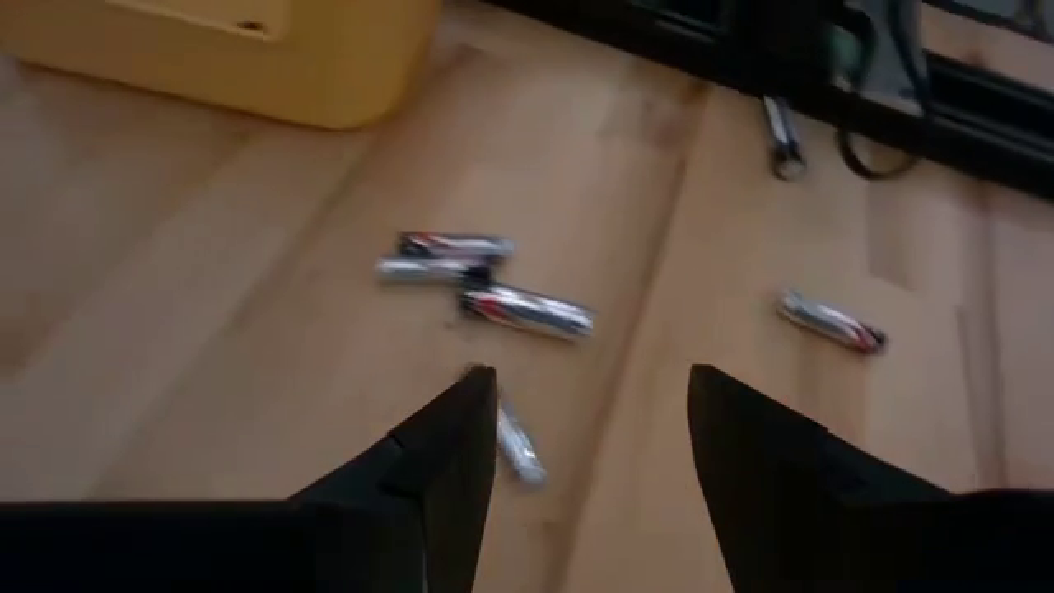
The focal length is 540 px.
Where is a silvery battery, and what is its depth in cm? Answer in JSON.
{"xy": [532, 312], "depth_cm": 19.8}
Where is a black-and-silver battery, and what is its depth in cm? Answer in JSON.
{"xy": [784, 154], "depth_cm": 26.7}
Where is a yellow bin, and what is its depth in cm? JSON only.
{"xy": [308, 63], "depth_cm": 20.5}
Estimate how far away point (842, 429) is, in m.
0.200
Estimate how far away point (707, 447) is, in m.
0.094
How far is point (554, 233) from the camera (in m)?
0.231
